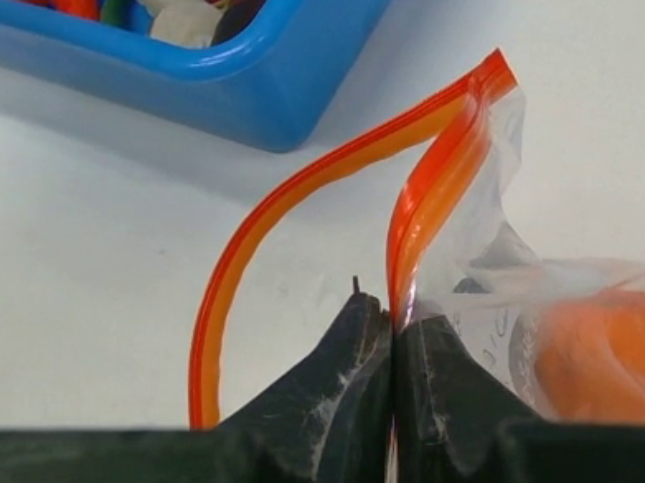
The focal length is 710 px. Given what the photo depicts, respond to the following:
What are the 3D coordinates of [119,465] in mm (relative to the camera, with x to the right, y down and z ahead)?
(-9, 10, 35)

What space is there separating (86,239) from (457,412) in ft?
1.42

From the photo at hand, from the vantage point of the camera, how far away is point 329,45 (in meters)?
0.43

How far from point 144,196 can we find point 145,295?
0.242 feet

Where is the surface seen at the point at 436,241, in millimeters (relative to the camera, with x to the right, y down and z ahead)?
(22, 0, 133)

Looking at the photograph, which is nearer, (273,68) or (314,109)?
(273,68)

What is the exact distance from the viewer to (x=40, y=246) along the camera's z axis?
492 mm

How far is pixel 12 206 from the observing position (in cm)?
51.6

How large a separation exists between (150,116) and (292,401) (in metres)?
0.46

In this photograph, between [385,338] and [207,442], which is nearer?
[207,442]

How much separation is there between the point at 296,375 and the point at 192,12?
1.370ft

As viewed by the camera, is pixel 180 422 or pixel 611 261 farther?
pixel 180 422

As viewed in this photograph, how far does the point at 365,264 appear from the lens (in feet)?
1.36

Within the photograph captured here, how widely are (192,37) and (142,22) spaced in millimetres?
103

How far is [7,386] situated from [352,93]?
10.96 inches

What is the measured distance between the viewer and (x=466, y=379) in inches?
3.84

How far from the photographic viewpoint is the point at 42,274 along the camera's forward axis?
1.574 ft

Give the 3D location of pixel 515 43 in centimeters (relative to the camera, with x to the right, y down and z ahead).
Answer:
(12.9, -13.1, 45.8)

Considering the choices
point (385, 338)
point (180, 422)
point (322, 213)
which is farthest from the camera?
point (322, 213)

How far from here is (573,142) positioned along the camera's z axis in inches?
16.19

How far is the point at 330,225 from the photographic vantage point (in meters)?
0.43

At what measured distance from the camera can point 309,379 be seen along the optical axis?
0.10m

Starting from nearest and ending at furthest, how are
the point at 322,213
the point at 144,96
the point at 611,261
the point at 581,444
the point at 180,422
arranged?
1. the point at 581,444
2. the point at 611,261
3. the point at 180,422
4. the point at 322,213
5. the point at 144,96
